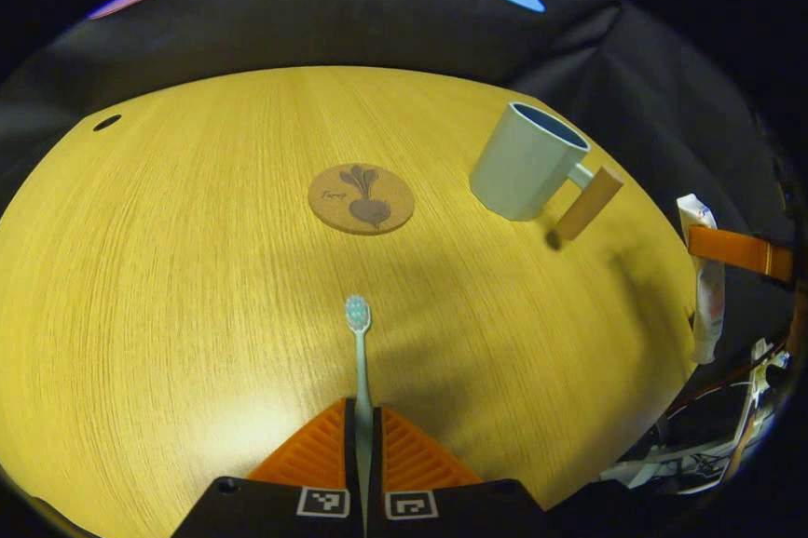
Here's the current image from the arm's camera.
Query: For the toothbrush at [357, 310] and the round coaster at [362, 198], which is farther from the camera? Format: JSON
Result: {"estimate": "round coaster"}
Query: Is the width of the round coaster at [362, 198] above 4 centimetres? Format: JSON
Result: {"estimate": true}
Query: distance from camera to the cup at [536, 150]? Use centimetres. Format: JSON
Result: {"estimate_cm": 16.0}
